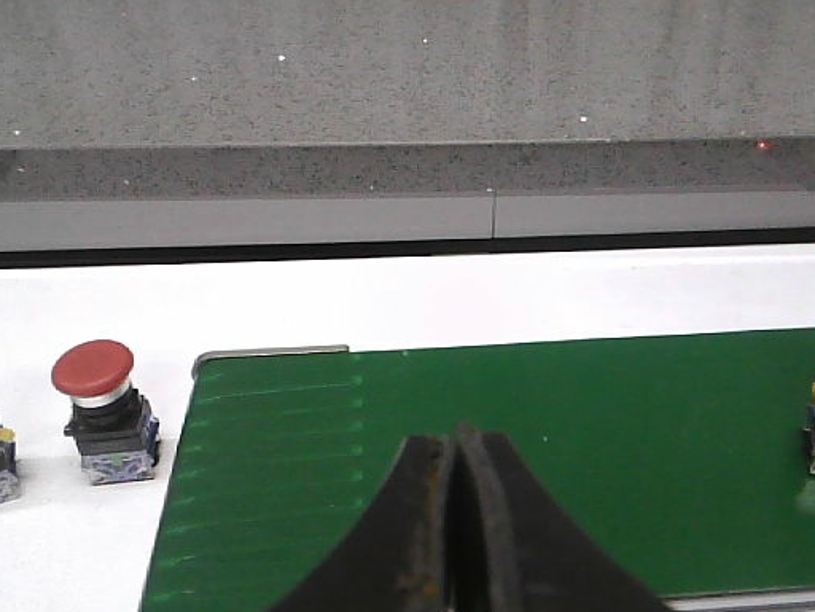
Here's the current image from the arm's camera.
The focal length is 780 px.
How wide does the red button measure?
Roughly 37 millimeters
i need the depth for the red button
Roughly 389 millimeters
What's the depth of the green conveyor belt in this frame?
Roughly 359 millimeters
